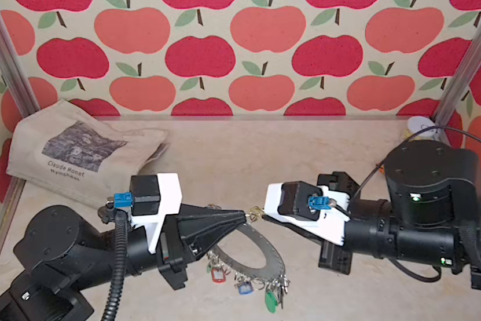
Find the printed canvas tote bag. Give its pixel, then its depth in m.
(53, 145), 1.065 m
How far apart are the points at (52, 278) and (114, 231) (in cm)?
8.3
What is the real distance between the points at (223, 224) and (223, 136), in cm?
74.6
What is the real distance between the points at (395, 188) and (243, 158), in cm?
81.3
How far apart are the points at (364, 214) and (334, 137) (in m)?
0.819
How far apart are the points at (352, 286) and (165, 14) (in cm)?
76.9
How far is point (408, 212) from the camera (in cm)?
36.0
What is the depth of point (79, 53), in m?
1.119
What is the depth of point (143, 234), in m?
0.465
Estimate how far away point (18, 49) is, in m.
1.110
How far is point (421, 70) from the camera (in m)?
1.165
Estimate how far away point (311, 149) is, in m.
1.184
